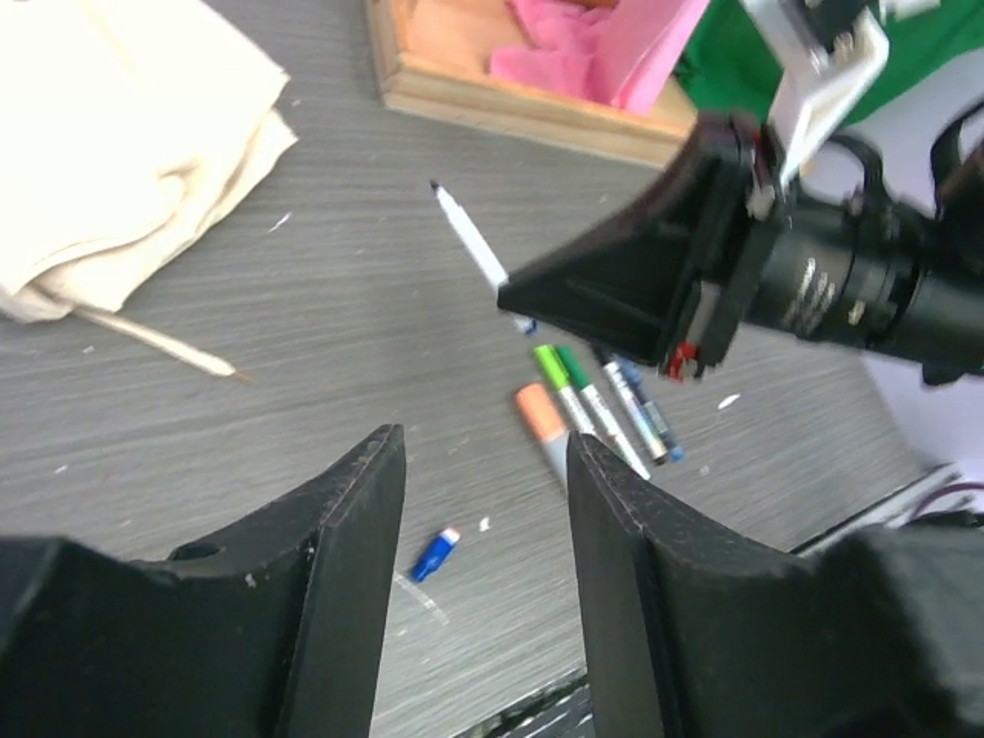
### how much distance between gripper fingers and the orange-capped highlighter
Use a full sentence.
The Euclidean distance from the gripper fingertips to the orange-capped highlighter is 326mm.

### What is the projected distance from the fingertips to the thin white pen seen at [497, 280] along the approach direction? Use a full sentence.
Measured along the approach axis, the fingertips are short of the thin white pen seen at [497, 280] by 136mm.

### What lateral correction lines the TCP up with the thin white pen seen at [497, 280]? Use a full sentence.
With respect to the gripper tips, the lateral displacement of the thin white pen seen at [497, 280] is 4mm to the right.

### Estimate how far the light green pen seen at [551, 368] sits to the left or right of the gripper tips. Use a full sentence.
Relative to the jaws, the side-to-side position of the light green pen seen at [551, 368] is 50mm to the right.

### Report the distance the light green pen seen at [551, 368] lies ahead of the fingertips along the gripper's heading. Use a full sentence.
Depth-wise, along the approach, the light green pen seen at [551, 368] lies in front of the fingers by 242mm.

